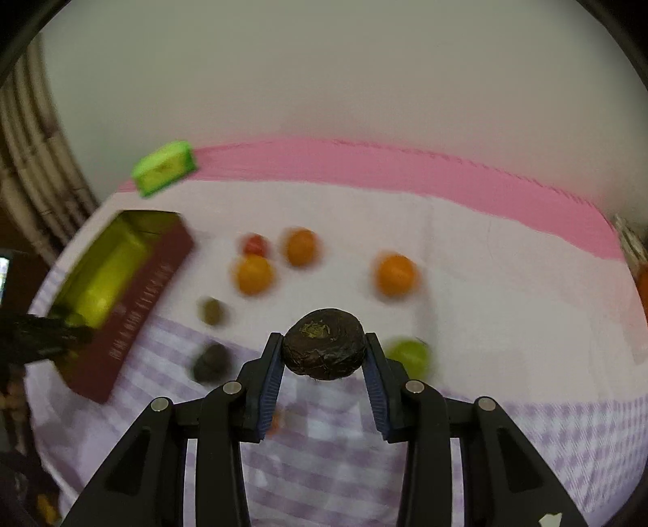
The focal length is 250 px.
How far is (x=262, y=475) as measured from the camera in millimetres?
126

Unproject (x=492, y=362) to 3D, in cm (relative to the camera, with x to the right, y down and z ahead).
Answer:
(13.7, 7.0, 15.6)

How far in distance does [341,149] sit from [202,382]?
39.0cm

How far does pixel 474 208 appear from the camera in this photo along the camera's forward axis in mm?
270

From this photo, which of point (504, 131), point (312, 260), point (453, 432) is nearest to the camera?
point (453, 432)

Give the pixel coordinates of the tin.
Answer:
[101, 275]

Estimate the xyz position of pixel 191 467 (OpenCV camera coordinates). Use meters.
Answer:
(-0.097, 0.144, 0.126)

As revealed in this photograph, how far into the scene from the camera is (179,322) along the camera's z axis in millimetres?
209

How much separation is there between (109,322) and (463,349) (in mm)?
306

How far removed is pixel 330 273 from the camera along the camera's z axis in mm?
229

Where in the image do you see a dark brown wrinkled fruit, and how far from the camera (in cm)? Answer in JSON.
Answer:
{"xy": [323, 348], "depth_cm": 9.8}

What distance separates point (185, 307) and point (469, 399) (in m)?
0.261

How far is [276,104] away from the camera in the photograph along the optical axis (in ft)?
1.259

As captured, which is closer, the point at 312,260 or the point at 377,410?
the point at 377,410

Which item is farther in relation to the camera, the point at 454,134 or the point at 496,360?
the point at 454,134

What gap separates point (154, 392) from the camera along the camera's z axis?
164 mm

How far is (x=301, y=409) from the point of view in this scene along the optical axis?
0.156 m

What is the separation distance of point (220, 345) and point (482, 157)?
477mm

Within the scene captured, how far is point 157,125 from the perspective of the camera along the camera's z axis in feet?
1.507
